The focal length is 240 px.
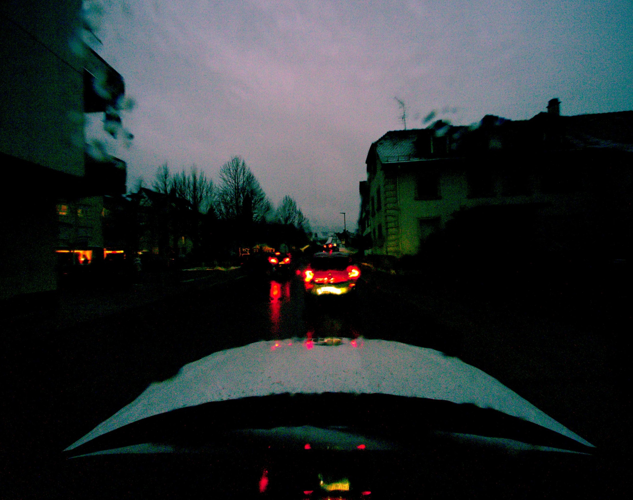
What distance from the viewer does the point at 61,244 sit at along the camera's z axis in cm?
695

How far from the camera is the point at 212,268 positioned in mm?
19500

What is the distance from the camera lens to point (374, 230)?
2016cm

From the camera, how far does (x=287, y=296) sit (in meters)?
7.86

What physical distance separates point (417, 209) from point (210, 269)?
16.3m

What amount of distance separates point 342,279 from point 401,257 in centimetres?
698

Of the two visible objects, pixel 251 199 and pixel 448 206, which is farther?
pixel 251 199

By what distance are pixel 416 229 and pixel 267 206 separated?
56.9 feet

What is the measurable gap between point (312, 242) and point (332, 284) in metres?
64.3

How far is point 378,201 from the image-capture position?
1767cm

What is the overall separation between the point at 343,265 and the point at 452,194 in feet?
36.7

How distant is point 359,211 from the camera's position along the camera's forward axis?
98.4ft

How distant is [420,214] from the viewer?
1436 centimetres

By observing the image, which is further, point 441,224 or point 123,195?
point 441,224

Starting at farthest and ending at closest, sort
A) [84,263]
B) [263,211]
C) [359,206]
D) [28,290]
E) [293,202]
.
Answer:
1. [293,202]
2. [359,206]
3. [263,211]
4. [84,263]
5. [28,290]

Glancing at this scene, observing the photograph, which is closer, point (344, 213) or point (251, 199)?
point (344, 213)

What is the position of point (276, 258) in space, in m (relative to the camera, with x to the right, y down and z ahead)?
(-2.63, 0.61, 14.12)

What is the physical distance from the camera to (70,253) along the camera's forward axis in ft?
22.7

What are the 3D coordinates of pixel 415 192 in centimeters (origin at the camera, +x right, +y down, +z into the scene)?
(573, -334, 1441)

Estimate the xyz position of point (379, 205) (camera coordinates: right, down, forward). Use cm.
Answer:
(434, -318, 1765)

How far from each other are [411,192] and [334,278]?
10.4 m

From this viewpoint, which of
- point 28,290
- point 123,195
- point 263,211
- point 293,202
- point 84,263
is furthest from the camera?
point 293,202

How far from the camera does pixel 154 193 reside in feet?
34.5
